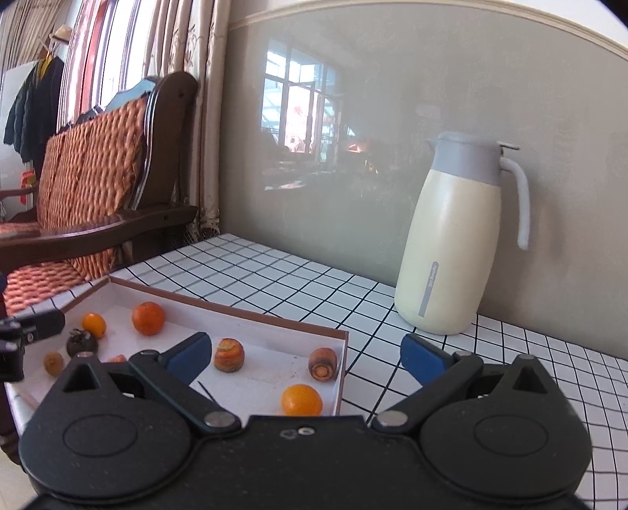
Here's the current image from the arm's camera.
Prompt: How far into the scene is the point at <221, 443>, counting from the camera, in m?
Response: It's about 0.049 metres away.

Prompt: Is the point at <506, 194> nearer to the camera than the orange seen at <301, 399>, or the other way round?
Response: It looks like the orange seen at <301, 399> is nearer.

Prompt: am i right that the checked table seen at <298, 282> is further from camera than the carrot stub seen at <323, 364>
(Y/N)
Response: Y

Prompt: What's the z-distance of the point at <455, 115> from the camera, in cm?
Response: Its depth is about 39.9 centimetres.

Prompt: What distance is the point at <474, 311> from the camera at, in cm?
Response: Somewhere near 37.6 centimetres.

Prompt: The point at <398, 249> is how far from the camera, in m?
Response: 0.528 metres from the camera.

